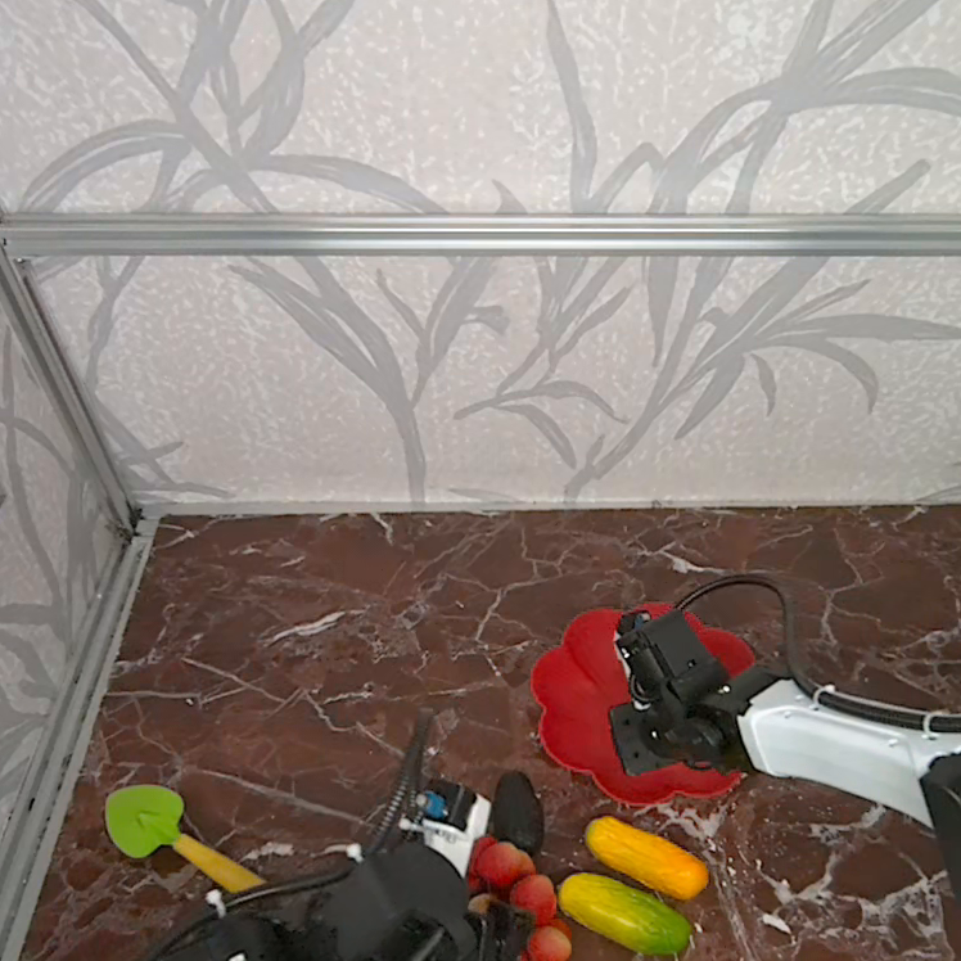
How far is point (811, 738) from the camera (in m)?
0.639
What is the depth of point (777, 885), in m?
0.921
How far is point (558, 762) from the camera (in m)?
0.948
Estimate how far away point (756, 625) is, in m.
1.125
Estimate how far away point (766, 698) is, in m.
0.704
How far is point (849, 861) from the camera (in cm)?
94.2
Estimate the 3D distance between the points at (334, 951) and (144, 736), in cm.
56.5
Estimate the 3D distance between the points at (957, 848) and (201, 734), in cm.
78.0
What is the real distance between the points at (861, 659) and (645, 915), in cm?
41.9
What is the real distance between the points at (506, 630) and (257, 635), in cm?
29.4
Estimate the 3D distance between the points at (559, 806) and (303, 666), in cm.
34.1
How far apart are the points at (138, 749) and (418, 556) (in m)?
0.393
